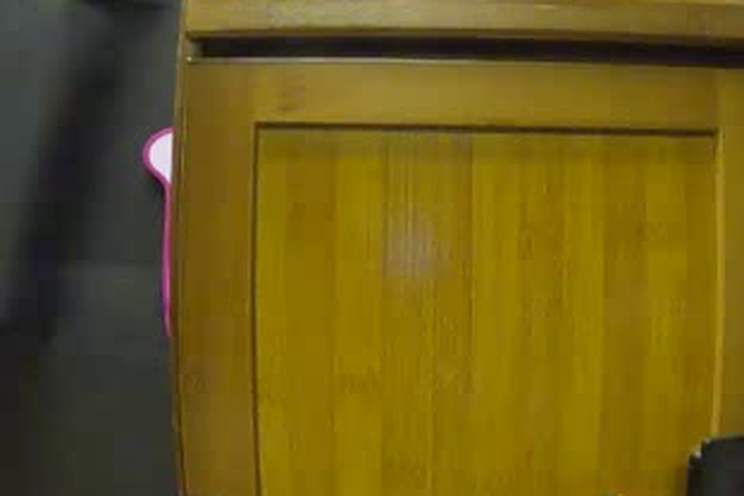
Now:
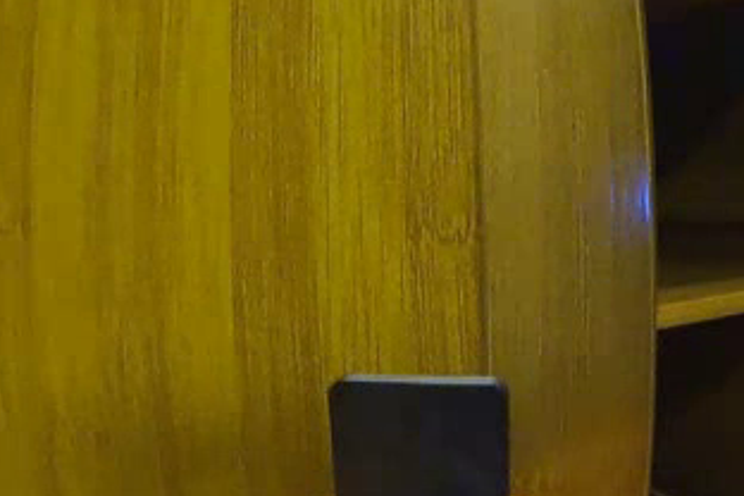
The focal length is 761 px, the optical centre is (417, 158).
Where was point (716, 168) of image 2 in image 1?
out of view
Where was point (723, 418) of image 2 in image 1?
out of view
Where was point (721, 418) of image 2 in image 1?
out of view
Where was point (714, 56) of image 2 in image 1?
out of view
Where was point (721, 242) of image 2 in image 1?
out of view
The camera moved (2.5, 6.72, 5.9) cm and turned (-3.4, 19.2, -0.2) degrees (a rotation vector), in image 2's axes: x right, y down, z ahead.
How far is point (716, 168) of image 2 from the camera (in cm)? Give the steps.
In image 1: out of view, so can't triangulate
Estimated depth ≈ 54.0 cm
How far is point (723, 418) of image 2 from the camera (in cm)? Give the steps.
In image 1: out of view, so can't triangulate
Estimated depth ≈ 54.2 cm
